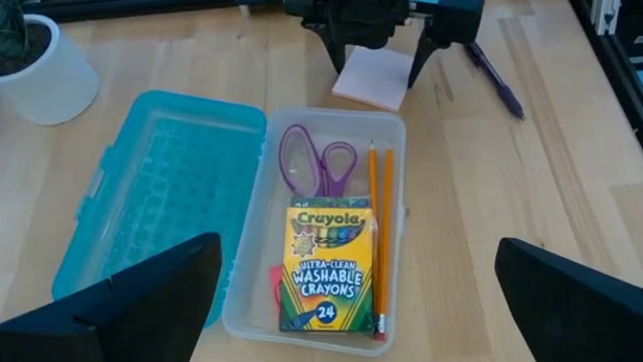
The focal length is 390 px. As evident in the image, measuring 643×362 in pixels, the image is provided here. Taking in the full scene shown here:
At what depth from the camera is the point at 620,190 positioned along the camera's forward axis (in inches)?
13.81

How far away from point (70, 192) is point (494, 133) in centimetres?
43.7

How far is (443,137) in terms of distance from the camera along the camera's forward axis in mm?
392

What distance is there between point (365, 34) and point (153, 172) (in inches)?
9.47

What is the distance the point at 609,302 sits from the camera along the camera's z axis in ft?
0.22

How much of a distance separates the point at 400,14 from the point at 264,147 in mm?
166

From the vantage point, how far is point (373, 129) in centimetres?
38.1

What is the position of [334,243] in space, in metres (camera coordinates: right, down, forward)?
(0.010, 0.049, 0.304)

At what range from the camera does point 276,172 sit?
1.233 feet

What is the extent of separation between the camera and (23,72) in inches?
14.93

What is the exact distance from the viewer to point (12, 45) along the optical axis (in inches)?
15.00

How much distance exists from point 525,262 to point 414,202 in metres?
0.27

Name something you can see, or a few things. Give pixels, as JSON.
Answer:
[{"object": "clear box", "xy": [327, 326]}]

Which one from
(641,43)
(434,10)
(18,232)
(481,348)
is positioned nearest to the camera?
(481,348)

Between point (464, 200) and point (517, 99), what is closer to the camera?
point (464, 200)

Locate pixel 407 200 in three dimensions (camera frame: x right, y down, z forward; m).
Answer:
(0.081, 0.018, 0.362)

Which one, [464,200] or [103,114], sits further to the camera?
[103,114]

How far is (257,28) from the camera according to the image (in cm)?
49.0
